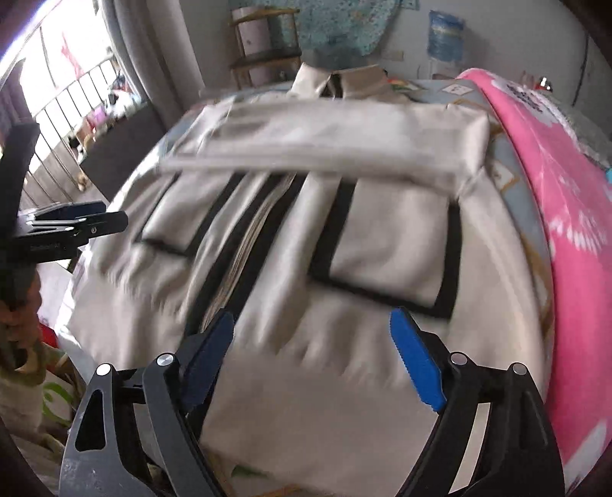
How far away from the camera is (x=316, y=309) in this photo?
15.0 cm

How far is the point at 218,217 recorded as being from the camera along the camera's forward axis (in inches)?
8.15

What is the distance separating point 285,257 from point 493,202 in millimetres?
191

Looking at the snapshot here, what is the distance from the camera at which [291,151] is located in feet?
0.775

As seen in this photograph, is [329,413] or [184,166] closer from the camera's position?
[329,413]

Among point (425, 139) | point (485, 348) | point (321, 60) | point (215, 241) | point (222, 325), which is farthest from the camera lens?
point (321, 60)

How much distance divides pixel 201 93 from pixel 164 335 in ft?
5.040

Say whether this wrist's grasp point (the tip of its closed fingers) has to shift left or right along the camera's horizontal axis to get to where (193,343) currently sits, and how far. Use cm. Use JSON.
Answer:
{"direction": "left", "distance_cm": 4.7}

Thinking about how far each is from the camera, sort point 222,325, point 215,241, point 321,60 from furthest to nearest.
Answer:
point 321,60, point 215,241, point 222,325

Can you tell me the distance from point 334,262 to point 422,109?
27.4 centimetres

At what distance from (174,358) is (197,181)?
22.5 cm

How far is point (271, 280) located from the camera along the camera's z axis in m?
0.163

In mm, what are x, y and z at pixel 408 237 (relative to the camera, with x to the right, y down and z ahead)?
(72, -10, 165)

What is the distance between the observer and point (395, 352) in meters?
0.134

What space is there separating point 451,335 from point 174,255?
9.22 inches

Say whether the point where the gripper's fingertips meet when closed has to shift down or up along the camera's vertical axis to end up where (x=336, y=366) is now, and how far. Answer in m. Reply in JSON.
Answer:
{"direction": "down", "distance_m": 0.035}

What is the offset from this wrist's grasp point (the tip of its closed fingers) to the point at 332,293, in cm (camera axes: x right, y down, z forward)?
(1.2, -0.8, 2.6)

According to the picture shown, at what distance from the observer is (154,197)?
9.60 inches

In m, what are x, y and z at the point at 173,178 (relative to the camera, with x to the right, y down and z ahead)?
(-0.177, -0.092, 0.253)

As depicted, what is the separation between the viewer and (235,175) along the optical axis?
23.9 cm

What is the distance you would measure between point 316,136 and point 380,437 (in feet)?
0.953

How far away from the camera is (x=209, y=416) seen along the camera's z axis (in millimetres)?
112

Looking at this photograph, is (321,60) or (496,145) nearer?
(496,145)

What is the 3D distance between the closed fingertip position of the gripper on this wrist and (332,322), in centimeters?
2.2

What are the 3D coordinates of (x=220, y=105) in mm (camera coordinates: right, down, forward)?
(-175, -278, 363)

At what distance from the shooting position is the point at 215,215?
0.689 feet

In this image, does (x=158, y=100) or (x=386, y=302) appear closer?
(x=386, y=302)
